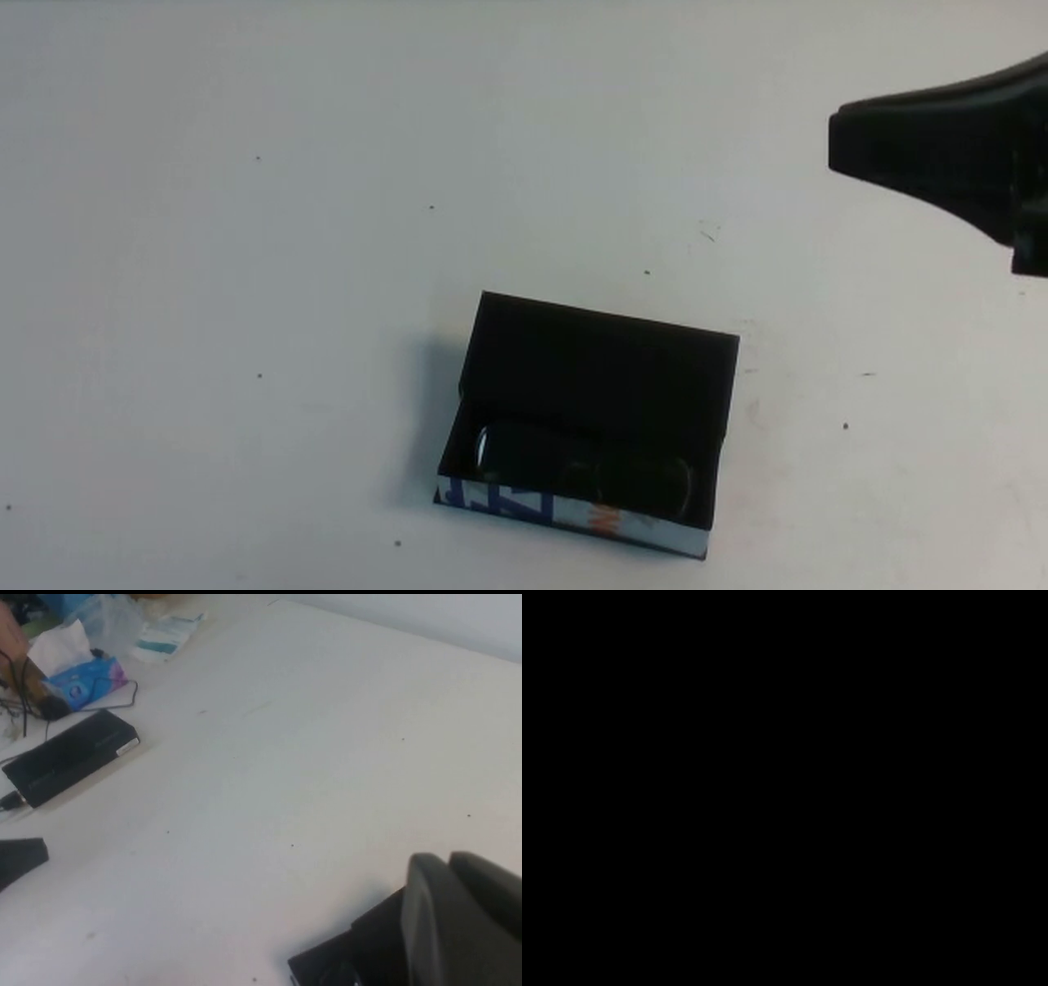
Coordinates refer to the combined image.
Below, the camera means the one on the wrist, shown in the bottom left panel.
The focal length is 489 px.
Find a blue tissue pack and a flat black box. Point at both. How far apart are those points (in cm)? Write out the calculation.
Blue tissue pack: at (82, 680), depth: about 91.2 cm
Flat black box: at (71, 756), depth: about 75.0 cm
Offset across the image: about 15.8 cm
Depth offset = 91.2 - 75.0 = 16.2 cm
Straight-line distance = sqrt(offset across the image^2 + depth offset^2) = sqrt(15.8^2 + 16.2^2) = 22.6 cm
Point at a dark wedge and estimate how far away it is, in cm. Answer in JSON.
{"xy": [20, 858], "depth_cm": 47.6}
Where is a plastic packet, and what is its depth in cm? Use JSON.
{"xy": [164, 636], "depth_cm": 108.7}
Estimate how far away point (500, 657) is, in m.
0.732
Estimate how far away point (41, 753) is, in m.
0.775
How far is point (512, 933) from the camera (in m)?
0.082
